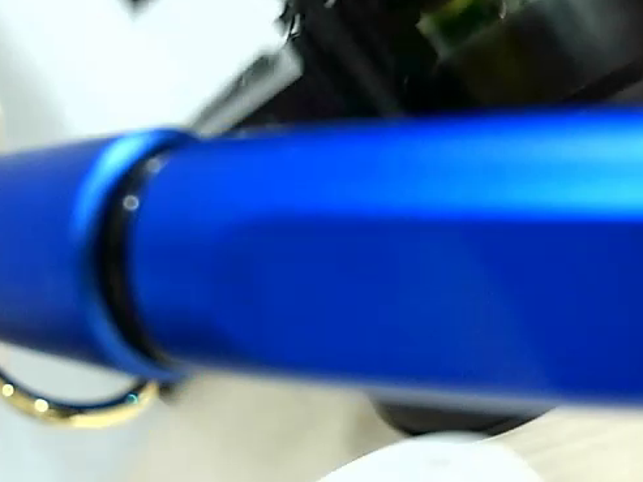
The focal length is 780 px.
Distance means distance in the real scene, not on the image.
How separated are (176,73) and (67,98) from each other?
11.7 cm

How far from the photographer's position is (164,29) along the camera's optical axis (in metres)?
0.745

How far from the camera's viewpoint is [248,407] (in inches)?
17.45

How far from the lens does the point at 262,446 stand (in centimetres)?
39.4

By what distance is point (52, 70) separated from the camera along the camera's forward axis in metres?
0.695

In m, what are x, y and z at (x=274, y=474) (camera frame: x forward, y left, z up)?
(0.362, 0.023, -0.114)

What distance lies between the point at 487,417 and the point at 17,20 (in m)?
0.599

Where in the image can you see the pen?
(334, 261)

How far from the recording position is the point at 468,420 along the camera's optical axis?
28.7 cm

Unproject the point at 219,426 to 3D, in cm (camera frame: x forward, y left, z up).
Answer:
(44.9, 6.1, -11.1)

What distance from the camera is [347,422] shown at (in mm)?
353

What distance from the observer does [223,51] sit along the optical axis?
765 millimetres

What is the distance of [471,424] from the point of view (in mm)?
284

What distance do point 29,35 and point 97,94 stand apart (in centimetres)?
9.5

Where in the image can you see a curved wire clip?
[24, 399]

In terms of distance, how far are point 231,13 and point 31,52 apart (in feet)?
0.686
